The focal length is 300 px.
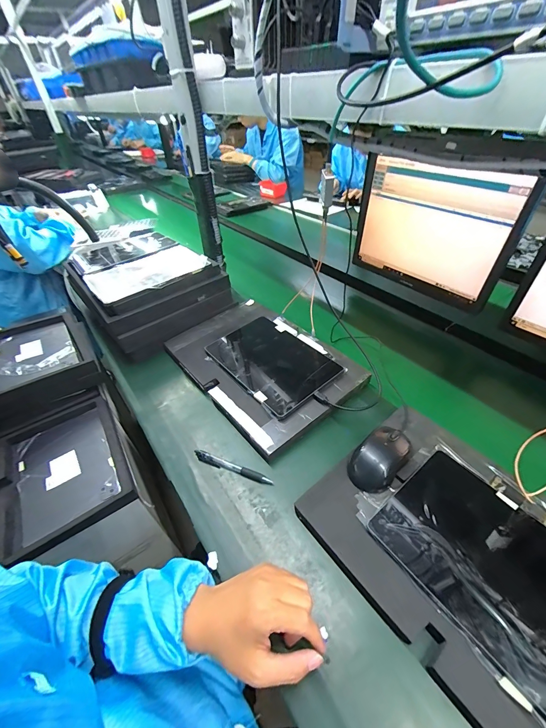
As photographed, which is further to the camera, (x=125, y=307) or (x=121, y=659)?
(x=125, y=307)

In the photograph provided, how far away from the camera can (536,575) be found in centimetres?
58.5

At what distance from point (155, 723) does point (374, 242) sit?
1105 mm

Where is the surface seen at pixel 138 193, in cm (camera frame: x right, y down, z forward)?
(-77.8, -98.3, 171.8)

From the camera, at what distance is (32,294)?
998 mm

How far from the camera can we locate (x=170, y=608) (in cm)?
32.4

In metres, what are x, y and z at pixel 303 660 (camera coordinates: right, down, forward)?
(0.029, 0.285, 0.286)

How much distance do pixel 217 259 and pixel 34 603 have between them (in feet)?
2.46

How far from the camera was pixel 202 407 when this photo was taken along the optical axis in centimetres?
57.6

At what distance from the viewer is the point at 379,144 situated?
0.41 meters

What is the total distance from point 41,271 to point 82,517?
825mm

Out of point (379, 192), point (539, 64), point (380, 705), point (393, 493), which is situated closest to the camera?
point (539, 64)

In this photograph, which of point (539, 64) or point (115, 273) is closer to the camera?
point (539, 64)

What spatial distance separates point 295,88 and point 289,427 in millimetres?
520

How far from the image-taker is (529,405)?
2.306 ft

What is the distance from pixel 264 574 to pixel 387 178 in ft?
2.68

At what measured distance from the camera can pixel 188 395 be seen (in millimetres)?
600

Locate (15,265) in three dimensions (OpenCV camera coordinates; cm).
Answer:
(-77.6, -29.6, 89.7)

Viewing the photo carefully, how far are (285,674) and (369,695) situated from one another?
0.10 meters

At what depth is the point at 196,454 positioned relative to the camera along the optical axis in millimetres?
495

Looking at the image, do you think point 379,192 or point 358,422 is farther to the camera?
point 379,192

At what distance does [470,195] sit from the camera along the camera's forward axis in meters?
0.60

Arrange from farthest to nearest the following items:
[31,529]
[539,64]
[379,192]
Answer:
[379,192] → [31,529] → [539,64]
